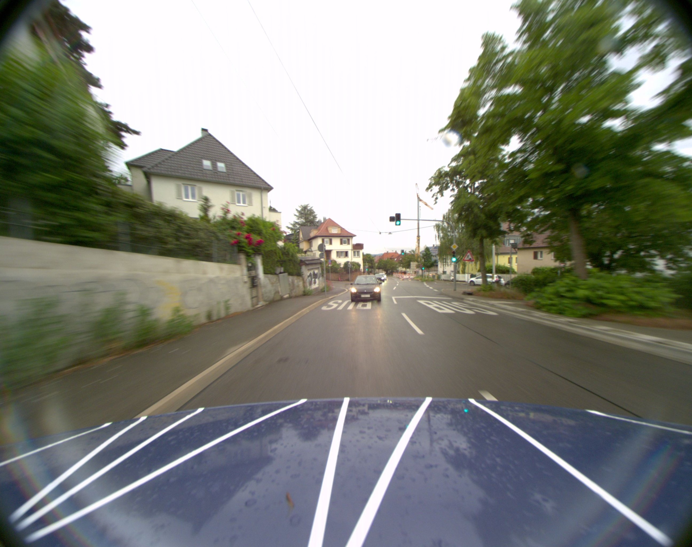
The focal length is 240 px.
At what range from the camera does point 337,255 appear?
5310cm

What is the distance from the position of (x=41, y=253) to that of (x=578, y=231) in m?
13.6

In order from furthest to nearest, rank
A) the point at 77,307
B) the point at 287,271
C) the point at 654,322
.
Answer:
the point at 287,271
the point at 654,322
the point at 77,307

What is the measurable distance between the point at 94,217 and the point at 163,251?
1.71m

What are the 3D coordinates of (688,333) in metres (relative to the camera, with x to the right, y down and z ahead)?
(8.36, 1.40, 5.96)

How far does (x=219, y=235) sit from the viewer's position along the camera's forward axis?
9.26 metres

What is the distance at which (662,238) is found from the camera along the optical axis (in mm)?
12891

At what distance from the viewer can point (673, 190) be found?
6863 millimetres

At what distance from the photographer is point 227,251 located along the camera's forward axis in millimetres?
9365

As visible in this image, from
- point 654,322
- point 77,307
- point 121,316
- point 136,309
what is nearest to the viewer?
point 77,307

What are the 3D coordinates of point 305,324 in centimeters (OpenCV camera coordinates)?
(-141, 164, 819)

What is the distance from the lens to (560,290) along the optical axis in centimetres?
822

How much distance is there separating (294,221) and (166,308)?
66634mm

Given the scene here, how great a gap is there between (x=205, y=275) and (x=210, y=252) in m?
0.86

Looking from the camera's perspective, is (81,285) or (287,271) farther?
(287,271)

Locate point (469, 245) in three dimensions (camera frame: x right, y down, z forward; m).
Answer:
(18.87, -4.70, 37.54)

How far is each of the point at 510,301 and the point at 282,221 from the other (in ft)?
75.2

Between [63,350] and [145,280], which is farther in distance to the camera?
[145,280]

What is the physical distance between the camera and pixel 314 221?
66705 mm

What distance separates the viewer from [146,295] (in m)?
5.39

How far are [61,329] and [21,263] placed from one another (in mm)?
1059

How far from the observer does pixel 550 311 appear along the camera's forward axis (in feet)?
27.7

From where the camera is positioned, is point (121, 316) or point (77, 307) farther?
point (121, 316)
